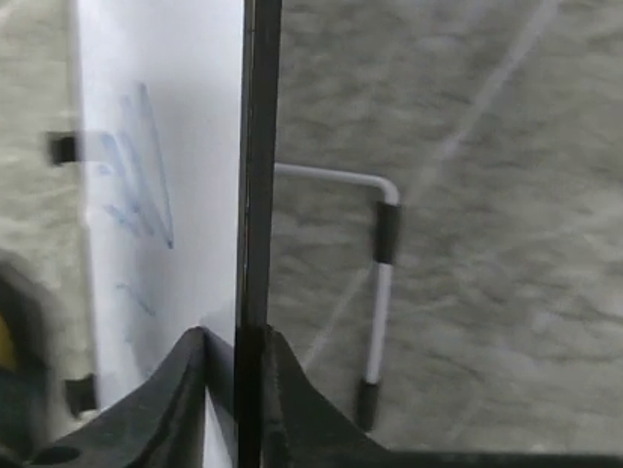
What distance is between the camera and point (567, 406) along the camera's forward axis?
25.9cm

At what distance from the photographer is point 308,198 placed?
27.6 cm

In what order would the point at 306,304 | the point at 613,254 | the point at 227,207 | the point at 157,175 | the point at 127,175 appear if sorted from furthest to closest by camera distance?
the point at 306,304, the point at 613,254, the point at 127,175, the point at 157,175, the point at 227,207

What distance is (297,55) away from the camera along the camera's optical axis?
10.29 inches

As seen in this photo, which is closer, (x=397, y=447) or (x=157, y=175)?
(x=157, y=175)

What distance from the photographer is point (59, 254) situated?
0.344 meters

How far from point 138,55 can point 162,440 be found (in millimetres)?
133

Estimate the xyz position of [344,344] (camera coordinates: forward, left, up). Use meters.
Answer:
(0.290, -0.016, -0.054)

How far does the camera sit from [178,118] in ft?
0.489

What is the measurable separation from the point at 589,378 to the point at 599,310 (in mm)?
30

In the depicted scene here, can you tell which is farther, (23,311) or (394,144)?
(394,144)

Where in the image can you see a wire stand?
(385, 236)

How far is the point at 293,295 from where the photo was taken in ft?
0.960

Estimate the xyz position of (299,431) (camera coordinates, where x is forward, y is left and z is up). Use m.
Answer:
(0.082, 0.002, -0.028)

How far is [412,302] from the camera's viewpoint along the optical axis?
272 mm

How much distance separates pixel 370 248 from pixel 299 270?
38mm

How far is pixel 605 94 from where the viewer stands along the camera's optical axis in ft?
0.740

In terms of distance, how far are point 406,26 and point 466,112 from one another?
4.2cm
